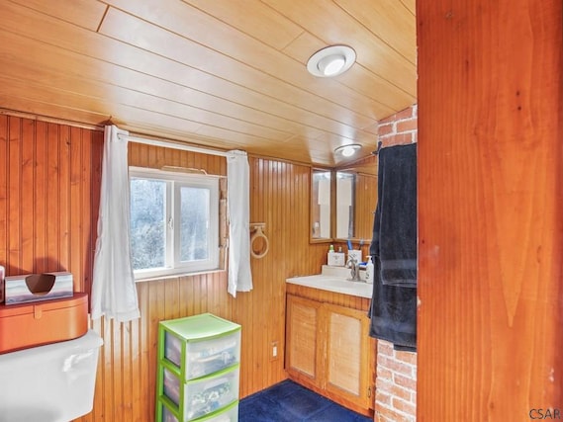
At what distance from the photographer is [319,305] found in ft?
7.88

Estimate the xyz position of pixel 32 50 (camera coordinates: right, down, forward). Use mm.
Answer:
(-780, -501, 970)

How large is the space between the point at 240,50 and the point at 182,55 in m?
0.19

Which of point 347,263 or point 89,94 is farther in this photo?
point 347,263

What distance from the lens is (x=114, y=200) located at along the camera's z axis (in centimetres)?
170

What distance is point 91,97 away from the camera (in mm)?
1335

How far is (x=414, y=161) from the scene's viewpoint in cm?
121

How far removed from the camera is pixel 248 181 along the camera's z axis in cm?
234

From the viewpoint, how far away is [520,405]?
0.34 m

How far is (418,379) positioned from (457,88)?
1.28ft

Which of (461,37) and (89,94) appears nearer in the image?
(461,37)

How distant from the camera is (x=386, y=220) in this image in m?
1.27

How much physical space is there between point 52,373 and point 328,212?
231 cm

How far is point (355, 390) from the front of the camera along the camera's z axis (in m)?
2.17

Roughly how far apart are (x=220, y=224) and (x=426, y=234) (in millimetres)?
2003

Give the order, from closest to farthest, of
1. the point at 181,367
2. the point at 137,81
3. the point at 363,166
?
the point at 137,81 → the point at 181,367 → the point at 363,166

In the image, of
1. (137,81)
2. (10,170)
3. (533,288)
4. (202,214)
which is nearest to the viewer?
(533,288)

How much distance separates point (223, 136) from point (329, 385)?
75.8 inches

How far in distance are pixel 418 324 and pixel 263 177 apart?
2.15m

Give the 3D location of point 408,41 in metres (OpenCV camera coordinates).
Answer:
(0.41, -0.56, 1.03)

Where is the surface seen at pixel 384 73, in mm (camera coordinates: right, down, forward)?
(407, -544, 1247)

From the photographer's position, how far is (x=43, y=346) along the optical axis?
4.48ft

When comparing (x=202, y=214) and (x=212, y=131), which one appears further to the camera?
(x=202, y=214)
